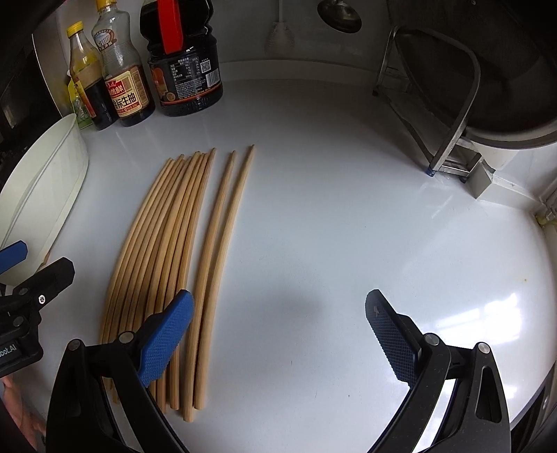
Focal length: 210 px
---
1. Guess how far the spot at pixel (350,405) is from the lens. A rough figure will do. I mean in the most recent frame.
Roughly 11 cm
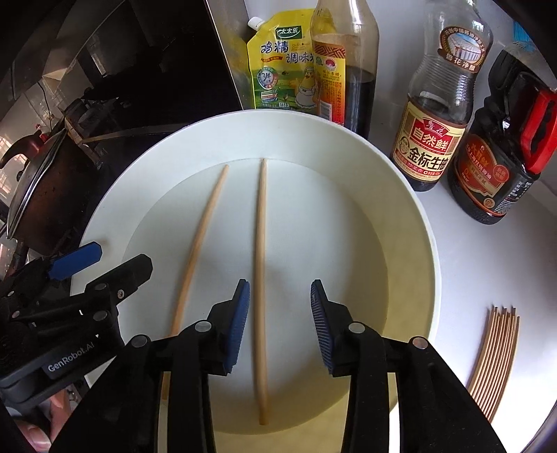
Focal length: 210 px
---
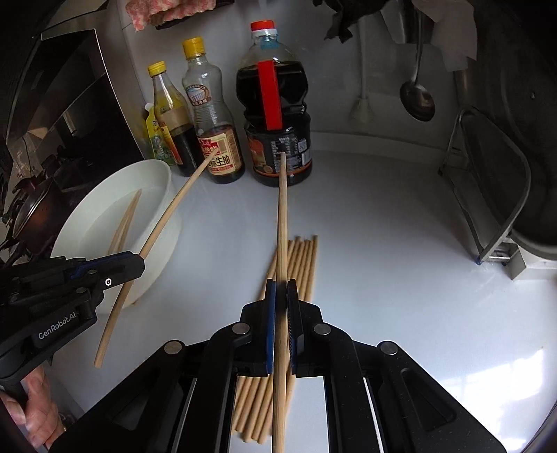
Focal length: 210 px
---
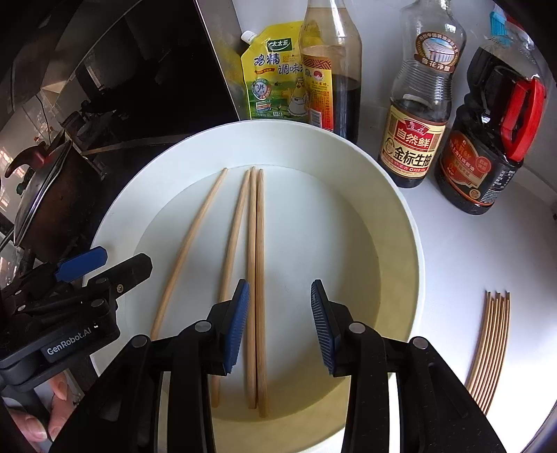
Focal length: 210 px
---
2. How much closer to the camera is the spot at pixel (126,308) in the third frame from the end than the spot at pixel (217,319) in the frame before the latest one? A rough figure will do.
5 cm
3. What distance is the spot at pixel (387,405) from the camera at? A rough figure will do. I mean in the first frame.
Roughly 10 cm
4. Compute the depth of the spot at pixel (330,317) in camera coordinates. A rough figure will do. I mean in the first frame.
Roughly 14 cm
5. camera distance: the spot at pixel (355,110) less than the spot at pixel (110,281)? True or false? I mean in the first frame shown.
False
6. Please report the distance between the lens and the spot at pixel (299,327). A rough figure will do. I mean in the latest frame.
Roughly 16 cm
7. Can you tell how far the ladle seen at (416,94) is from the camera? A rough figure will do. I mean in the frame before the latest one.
Roughly 22 cm
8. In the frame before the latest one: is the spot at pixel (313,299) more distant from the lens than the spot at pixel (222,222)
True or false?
False
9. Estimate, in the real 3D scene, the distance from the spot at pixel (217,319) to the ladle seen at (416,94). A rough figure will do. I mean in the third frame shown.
Roughly 42 cm
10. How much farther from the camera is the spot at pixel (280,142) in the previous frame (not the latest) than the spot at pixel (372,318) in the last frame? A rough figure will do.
13 cm
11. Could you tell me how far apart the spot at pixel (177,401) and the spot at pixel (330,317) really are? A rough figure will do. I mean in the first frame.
Roughly 12 cm
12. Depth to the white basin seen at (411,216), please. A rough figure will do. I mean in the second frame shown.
Roughly 11 cm
